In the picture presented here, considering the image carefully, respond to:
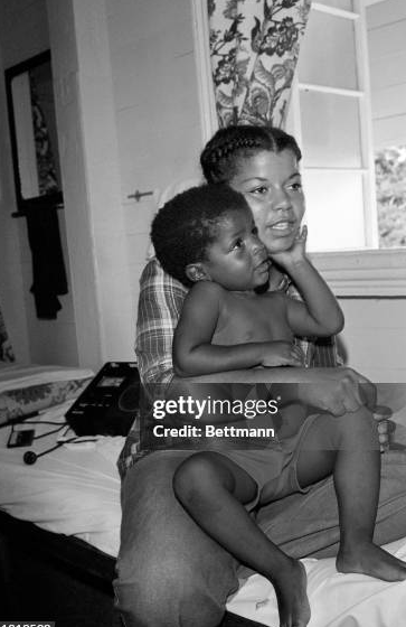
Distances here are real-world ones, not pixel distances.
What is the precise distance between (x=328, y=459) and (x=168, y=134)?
6.05 ft

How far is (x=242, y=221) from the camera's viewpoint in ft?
3.77

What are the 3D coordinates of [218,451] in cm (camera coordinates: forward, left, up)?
(99, -2, -21)

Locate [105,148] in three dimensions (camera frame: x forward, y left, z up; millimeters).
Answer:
(2763, 419, 710)

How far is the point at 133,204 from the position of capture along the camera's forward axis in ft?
9.06

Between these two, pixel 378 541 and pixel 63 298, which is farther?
pixel 63 298

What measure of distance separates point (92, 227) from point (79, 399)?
3.35 ft

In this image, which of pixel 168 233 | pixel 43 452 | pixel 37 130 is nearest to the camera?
pixel 168 233

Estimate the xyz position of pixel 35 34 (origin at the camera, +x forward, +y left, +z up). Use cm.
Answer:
(329, 86, 144)

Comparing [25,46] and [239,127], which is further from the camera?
[25,46]

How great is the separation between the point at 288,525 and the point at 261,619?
145 millimetres

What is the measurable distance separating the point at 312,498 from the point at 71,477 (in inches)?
27.2

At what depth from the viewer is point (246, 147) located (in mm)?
1184

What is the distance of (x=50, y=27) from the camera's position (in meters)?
2.81

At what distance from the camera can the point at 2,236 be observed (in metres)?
3.66

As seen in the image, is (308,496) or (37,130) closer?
(308,496)

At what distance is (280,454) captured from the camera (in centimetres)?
101

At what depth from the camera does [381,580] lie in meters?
0.91

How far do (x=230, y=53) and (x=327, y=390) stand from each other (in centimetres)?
139

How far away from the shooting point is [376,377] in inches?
80.3

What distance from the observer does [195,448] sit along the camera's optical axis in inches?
40.2

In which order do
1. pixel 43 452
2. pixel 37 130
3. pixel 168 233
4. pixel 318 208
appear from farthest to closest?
pixel 37 130, pixel 318 208, pixel 43 452, pixel 168 233

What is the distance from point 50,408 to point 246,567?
144 cm
